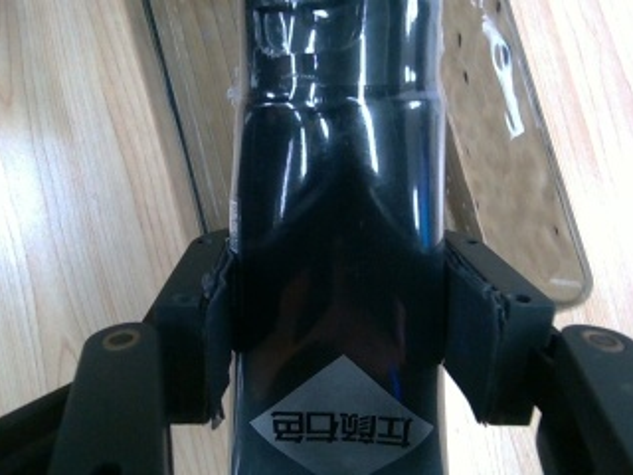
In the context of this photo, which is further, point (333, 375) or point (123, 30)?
point (123, 30)

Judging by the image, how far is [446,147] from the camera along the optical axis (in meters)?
0.26

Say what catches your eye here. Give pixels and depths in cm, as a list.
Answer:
- tub (511, 179): 22.1 cm
- glossy packet (337, 198): 8.1 cm

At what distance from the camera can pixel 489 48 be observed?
0.21 m

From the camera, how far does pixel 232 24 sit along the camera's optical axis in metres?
0.25

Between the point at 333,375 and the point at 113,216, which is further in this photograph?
the point at 113,216

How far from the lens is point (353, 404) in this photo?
0.278ft

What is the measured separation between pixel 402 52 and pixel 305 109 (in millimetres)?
21

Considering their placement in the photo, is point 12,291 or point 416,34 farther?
point 12,291

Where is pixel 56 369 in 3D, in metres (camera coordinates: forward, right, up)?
(0.229, -0.144, -0.073)

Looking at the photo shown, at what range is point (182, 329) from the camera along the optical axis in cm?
7.0

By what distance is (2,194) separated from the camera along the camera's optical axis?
232 mm

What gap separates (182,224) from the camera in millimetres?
242

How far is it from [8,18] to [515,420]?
0.31 meters

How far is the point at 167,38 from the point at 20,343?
0.631 ft

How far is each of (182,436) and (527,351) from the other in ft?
0.70

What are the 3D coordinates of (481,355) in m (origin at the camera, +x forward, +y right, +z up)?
(0.078, 0.029, -0.021)

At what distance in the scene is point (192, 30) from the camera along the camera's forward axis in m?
0.25
